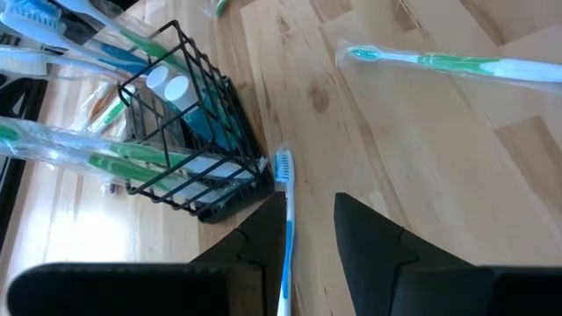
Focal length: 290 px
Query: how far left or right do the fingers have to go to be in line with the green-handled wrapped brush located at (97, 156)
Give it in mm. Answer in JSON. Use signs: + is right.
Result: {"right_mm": -132}
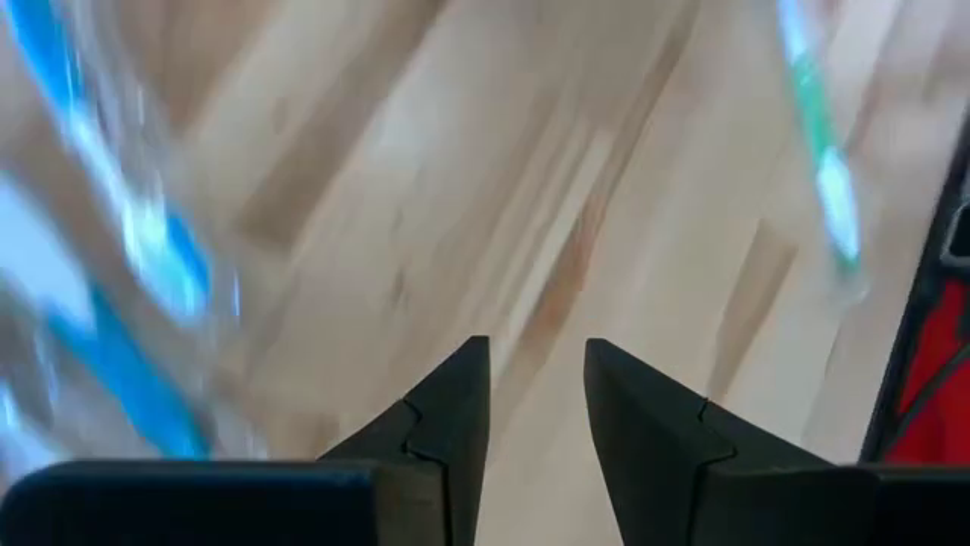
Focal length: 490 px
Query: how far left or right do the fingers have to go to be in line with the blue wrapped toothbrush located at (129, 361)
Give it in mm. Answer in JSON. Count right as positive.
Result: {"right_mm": -114}
